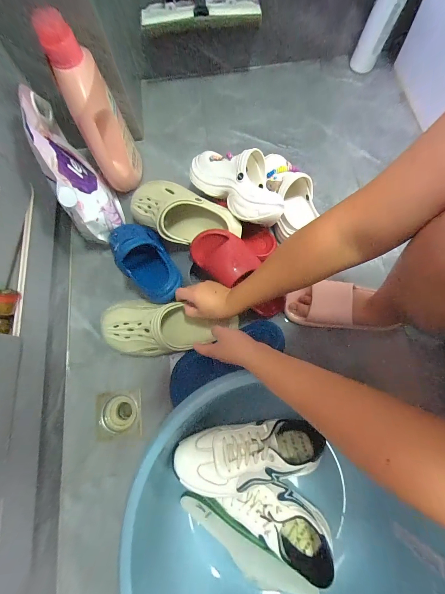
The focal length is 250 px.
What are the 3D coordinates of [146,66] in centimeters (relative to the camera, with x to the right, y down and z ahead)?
(-25.8, -78.1, 84.4)

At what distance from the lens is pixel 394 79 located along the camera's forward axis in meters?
0.797

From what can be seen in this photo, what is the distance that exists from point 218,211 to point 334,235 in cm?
30.0

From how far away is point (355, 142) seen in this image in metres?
0.755

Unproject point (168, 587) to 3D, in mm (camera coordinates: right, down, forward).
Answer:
(-85, 462, 397)

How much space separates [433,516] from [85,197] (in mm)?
711

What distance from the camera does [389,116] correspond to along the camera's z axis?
2.561ft

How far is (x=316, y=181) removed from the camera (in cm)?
72.1

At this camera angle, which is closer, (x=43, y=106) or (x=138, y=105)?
(x=43, y=106)

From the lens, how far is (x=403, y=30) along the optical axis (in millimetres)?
713

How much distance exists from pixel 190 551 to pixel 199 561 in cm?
2.0

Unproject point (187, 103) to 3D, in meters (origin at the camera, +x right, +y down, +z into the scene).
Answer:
(-0.116, -0.646, 0.833)

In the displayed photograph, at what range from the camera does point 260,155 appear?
21.60 inches

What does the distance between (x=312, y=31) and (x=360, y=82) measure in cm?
22.5

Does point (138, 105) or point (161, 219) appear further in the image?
point (138, 105)

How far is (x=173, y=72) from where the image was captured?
2.855ft

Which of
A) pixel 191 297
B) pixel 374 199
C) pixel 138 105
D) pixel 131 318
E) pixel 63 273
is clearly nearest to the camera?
pixel 374 199

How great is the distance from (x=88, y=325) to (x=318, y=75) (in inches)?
41.66

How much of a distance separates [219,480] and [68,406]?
36.4cm

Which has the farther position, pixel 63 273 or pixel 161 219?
pixel 63 273

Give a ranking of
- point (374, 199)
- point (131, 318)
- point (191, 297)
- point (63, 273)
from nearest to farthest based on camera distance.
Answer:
point (374, 199)
point (191, 297)
point (131, 318)
point (63, 273)

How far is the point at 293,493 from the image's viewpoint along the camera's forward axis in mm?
462

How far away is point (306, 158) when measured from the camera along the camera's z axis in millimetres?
738
